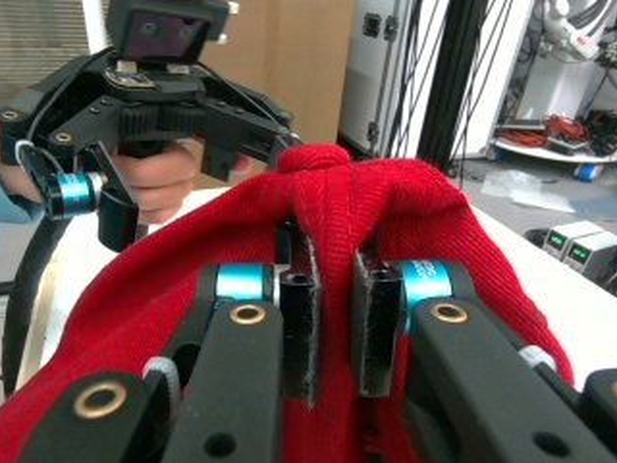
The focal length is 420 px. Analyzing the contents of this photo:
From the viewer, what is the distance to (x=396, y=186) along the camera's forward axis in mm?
95

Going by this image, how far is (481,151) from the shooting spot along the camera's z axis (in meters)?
2.66

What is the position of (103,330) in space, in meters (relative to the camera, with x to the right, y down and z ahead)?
(-0.059, 0.029, 0.116)

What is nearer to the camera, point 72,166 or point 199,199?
point 72,166

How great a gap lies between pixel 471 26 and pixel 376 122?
1029mm

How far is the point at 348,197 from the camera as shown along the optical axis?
92 millimetres

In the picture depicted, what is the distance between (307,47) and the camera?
1891mm

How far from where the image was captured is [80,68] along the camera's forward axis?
0.631ft

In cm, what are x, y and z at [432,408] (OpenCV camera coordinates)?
(2.0, 2.8, 6.8)

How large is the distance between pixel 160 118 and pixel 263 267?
0.511 ft

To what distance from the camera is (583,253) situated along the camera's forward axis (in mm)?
1636

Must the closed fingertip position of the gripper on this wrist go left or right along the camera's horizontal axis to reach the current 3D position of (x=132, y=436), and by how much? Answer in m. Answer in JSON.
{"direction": "left", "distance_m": 0.020}

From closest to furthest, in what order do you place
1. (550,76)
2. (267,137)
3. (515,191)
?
(267,137) → (515,191) → (550,76)

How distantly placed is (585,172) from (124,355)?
132.07 inches

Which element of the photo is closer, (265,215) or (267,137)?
(265,215)

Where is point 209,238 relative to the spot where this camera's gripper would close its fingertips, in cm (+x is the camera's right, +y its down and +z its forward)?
(-2.8, -0.4, 0.2)

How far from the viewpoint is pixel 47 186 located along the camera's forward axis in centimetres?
14.7

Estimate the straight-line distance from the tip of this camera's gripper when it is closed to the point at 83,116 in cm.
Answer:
12.8

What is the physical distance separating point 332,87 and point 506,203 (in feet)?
3.99

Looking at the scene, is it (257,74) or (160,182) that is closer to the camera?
(160,182)

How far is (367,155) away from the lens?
243.4 cm

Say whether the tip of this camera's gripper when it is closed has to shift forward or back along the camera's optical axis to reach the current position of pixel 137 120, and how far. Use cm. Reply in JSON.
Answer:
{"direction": "forward", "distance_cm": 8.2}

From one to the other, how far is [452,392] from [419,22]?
1.49 meters

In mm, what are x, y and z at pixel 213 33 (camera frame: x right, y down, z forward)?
(-51, -105, 218)

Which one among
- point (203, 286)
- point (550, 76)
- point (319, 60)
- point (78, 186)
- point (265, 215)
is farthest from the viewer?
point (550, 76)

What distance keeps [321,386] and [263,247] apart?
3.9 cm

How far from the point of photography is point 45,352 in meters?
0.32
